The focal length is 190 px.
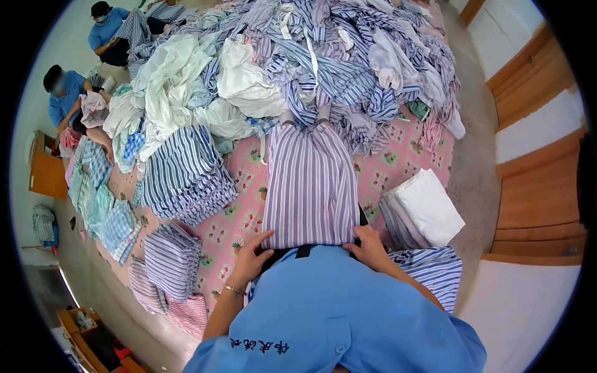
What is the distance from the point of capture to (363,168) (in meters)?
0.894

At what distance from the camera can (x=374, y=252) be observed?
39.2 centimetres

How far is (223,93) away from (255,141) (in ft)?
0.962

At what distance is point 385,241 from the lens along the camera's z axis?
2.791 feet

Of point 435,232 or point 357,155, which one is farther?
point 357,155

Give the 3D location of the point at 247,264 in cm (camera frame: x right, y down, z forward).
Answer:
(-12.1, 18.5, 38.8)

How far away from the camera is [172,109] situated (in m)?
0.730

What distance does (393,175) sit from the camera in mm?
897

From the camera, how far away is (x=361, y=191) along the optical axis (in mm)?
877

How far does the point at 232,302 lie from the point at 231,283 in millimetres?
46

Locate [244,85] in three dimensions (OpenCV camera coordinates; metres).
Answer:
(-0.265, -0.440, 0.766)

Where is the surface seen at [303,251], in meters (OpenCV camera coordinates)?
(0.002, 0.164, 0.429)

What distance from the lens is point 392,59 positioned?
566 mm

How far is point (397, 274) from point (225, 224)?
0.768 metres

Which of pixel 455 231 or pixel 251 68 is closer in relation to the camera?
pixel 455 231

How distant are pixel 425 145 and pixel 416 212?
51.1 centimetres

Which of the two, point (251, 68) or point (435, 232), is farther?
point (251, 68)

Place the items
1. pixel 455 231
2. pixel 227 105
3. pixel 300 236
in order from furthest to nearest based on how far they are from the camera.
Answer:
pixel 227 105, pixel 455 231, pixel 300 236

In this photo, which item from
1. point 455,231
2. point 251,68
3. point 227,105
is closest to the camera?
point 455,231

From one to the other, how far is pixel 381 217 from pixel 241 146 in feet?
2.531

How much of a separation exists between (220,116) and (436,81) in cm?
118.1

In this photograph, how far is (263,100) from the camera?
78.9 cm

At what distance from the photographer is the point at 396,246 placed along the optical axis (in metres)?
0.816
